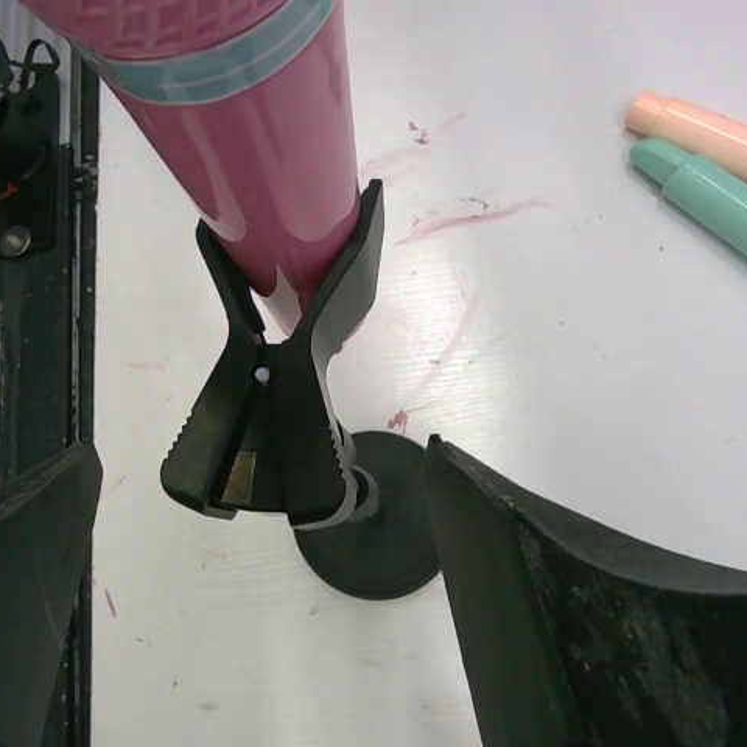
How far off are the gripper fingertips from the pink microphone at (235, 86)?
The pink microphone at (235, 86) lies roughly 8.8 centimetres from the fingertips.
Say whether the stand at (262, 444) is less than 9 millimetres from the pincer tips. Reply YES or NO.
NO
